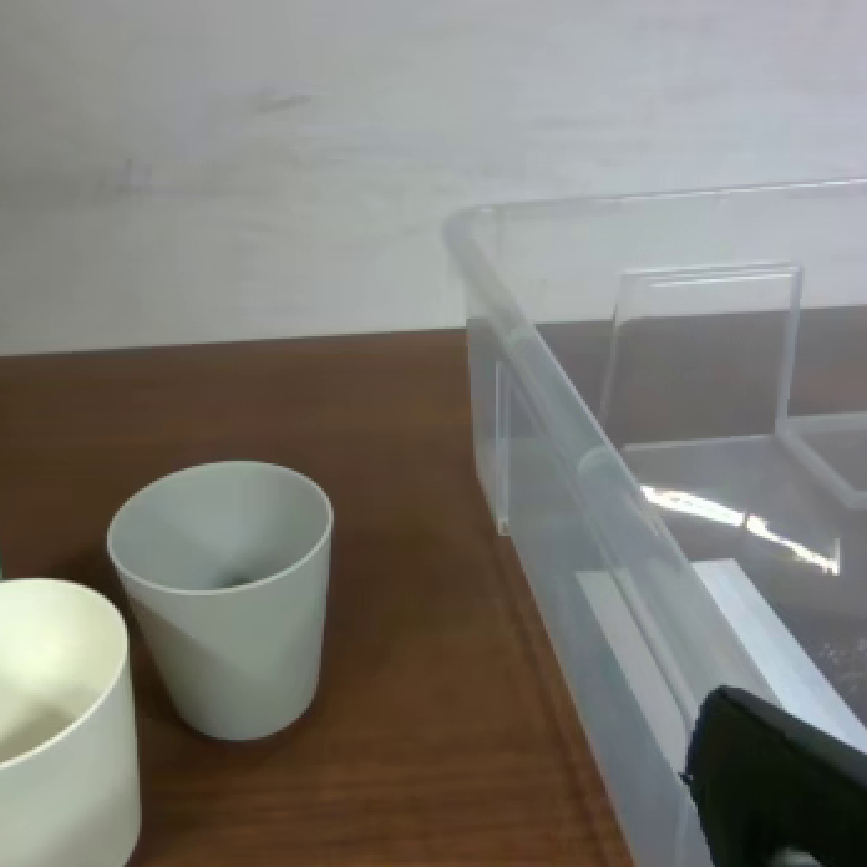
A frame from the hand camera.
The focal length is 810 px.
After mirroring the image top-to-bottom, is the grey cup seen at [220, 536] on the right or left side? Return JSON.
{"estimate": "left"}
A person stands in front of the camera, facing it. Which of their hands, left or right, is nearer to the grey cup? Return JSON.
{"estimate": "right"}
